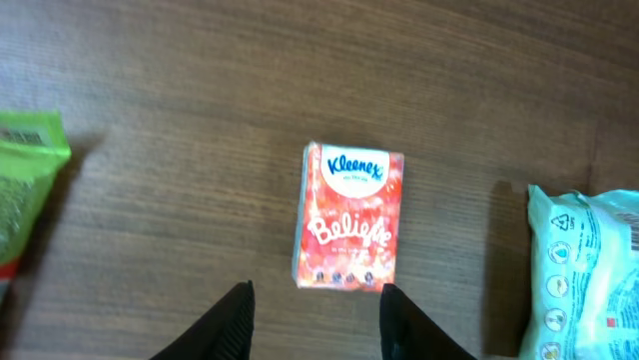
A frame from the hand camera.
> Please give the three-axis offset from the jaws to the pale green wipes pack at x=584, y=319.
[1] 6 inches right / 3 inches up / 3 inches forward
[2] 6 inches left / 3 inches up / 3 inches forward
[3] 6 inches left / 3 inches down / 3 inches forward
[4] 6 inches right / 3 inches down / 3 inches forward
[4] 6 inches right / 3 inches down / 3 inches forward
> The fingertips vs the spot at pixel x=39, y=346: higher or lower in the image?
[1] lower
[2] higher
[2] higher
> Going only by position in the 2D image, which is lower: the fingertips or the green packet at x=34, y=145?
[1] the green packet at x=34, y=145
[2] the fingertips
[2] the fingertips
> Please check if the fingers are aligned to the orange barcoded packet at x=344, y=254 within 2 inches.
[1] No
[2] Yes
[2] Yes
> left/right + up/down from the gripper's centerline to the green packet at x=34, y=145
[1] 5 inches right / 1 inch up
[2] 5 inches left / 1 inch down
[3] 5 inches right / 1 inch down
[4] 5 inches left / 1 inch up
[4] 5 inches left / 1 inch up
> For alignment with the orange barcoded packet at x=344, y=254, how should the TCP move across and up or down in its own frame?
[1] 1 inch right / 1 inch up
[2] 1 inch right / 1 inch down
[2] 1 inch right / 1 inch down
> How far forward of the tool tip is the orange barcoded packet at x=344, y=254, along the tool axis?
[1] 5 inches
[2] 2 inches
[2] 2 inches
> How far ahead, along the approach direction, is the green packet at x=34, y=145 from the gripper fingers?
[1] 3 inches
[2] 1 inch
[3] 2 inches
[1] 3 inches
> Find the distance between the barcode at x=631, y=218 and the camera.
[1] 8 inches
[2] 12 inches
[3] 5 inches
[1] 8 inches
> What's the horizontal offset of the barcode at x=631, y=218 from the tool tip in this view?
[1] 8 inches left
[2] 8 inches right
[2] 8 inches right
